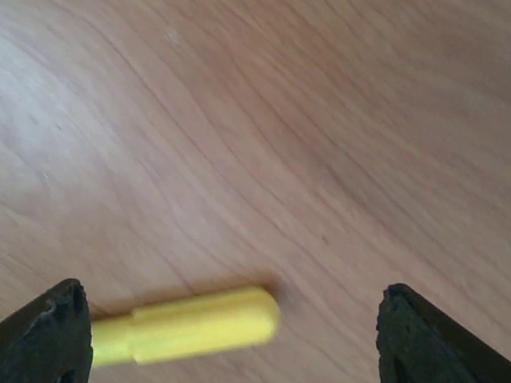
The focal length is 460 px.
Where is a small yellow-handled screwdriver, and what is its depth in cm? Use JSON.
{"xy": [240, 318], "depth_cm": 16.4}
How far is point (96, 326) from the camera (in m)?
0.182
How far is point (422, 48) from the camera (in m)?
0.144
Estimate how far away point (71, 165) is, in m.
0.166
